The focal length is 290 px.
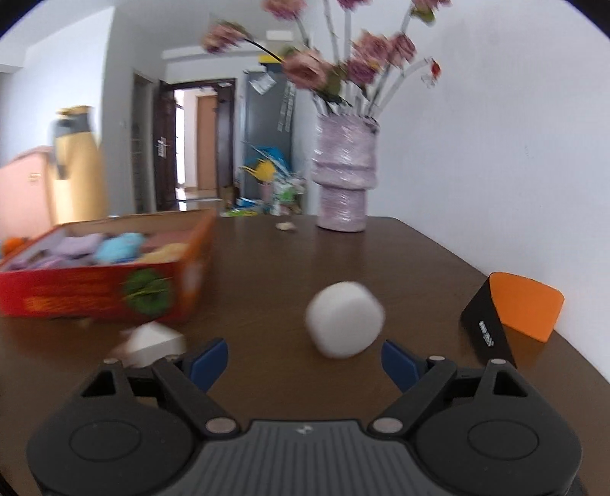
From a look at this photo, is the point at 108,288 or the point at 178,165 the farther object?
the point at 178,165

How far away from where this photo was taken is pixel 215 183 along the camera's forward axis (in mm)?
4621

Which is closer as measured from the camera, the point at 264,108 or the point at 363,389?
the point at 363,389

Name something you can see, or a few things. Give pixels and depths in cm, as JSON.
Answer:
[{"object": "white soft puff", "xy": [345, 319], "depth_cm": 22.0}, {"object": "small white packet", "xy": [153, 343], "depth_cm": 21.2}]

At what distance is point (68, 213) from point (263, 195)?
2.428 metres

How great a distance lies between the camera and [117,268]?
0.765ft

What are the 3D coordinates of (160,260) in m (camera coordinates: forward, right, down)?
(0.283, -0.159, -0.015)

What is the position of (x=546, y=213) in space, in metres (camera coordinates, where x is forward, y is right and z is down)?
(0.282, 0.336, -0.085)

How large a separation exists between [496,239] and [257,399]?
1.424 feet

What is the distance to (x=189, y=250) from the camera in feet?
0.905

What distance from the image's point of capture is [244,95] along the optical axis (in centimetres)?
253.6

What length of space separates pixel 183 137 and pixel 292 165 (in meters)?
2.727

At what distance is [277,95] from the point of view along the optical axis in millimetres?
2579

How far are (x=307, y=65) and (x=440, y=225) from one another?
41.7cm

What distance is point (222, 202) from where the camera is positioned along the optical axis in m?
4.170

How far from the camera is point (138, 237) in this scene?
403 millimetres

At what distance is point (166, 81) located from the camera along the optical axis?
11.298 feet

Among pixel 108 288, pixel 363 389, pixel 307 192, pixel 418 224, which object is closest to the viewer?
pixel 363 389
